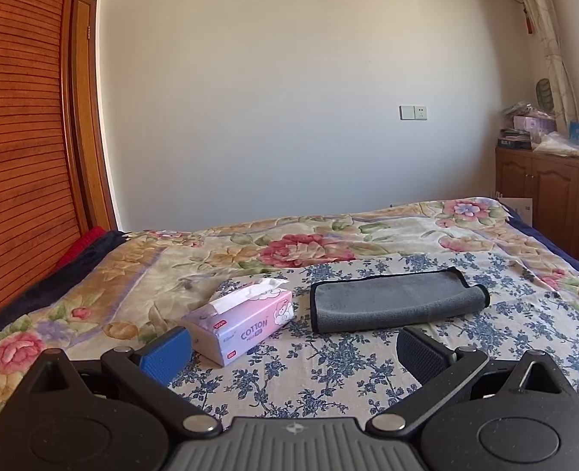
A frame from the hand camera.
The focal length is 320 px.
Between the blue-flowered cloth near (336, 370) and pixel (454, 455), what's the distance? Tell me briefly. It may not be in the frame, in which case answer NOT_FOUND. Around 0.356 meters, point to point.
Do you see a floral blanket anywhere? Yes
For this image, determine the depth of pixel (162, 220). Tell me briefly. Approximately 1.915 meters.
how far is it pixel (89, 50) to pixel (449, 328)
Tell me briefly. About 2.260 meters apart.
